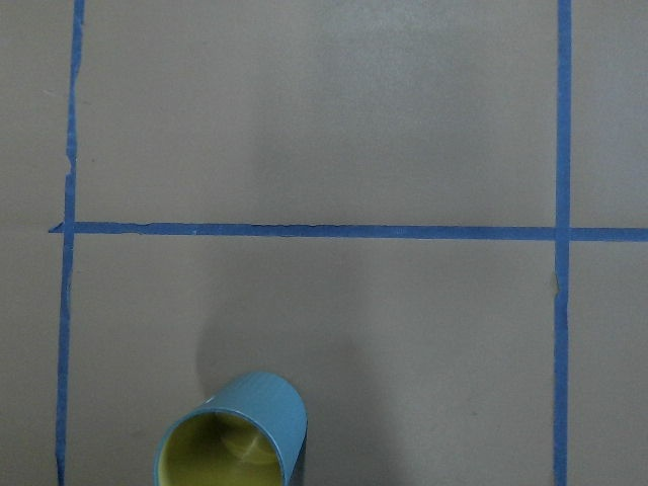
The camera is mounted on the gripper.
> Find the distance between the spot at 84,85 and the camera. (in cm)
40.1
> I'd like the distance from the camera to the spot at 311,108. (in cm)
37.7
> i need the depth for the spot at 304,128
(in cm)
37.7
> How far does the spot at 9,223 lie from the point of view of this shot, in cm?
40.6
